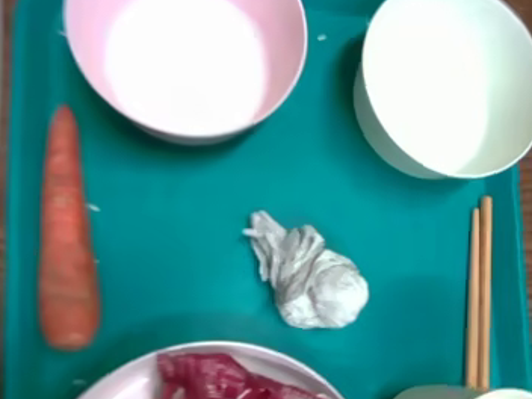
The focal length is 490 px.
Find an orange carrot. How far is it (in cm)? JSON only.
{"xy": [67, 230], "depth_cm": 24.6}
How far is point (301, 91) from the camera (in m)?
0.306
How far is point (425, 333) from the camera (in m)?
0.311
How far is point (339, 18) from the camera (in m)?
0.316
